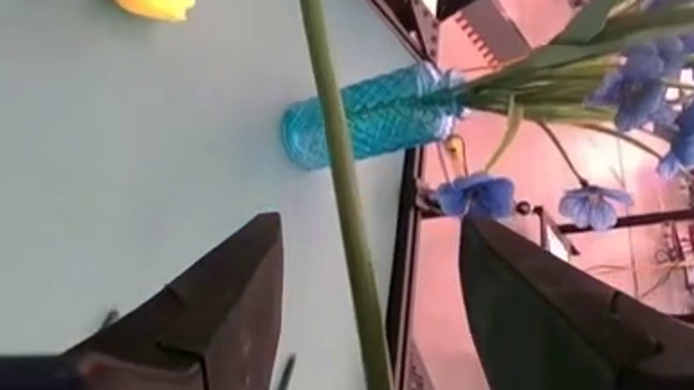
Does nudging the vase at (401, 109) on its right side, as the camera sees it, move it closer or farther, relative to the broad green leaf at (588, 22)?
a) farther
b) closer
a) farther
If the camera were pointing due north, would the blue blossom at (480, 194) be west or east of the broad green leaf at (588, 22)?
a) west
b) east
a) west
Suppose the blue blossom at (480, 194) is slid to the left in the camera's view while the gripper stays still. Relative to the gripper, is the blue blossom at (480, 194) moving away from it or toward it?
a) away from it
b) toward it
b) toward it
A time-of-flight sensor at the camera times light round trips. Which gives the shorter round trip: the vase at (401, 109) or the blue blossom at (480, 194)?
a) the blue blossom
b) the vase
a) the blue blossom
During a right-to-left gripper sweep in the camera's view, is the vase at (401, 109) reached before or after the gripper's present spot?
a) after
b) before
b) before
